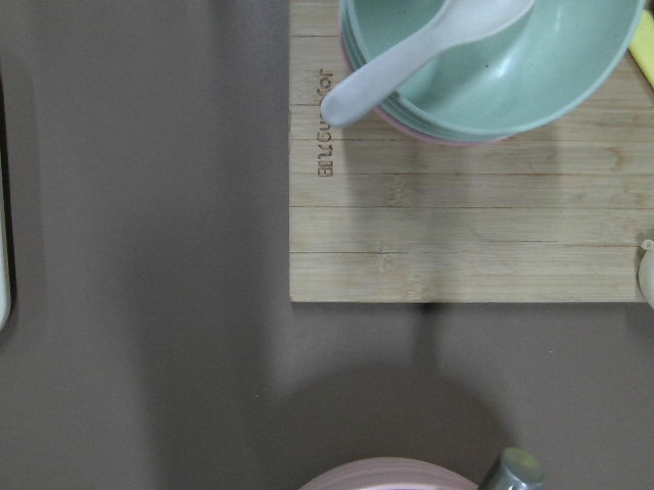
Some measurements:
Prompt: Find the depth of the spot at (386, 345). (Unit: m) Number only.
Response: 0.330

Prompt: How far from the camera would you say the spot at (411, 57) is, in m? Number only.
Response: 0.211

Prompt: What is the depth value of the spot at (633, 292), in m? Number only.
Response: 0.318

Prompt: what depth is the spot at (495, 419) at
(Unit: m) Number only.
Response: 0.332

Prompt: Let me know the depth of the spot at (117, 458). (Unit: m) Number only.
Response: 0.335

Prompt: How far off is the spot at (266, 134) from whoever took this picture, in m? Number only.
Response: 0.324

